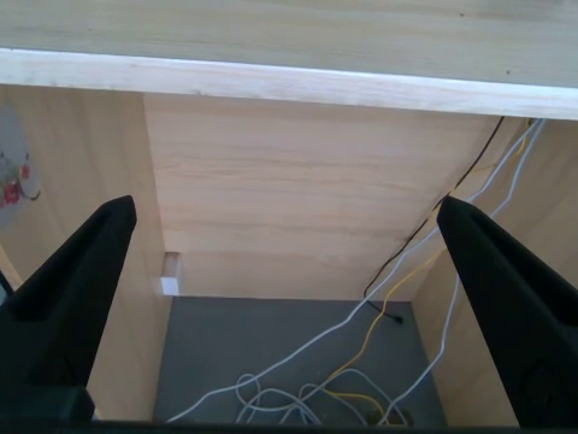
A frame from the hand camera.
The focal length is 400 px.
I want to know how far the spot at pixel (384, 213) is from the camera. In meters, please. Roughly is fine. 0.97 meters.
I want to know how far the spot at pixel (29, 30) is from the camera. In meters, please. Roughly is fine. 0.21 meters.
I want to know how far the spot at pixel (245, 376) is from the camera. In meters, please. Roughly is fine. 1.03 meters.
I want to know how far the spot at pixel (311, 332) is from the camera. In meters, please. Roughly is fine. 1.13 meters.
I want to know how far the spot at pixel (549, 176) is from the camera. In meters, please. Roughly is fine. 0.77 meters.
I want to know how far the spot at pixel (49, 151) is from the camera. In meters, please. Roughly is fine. 0.39 meters.
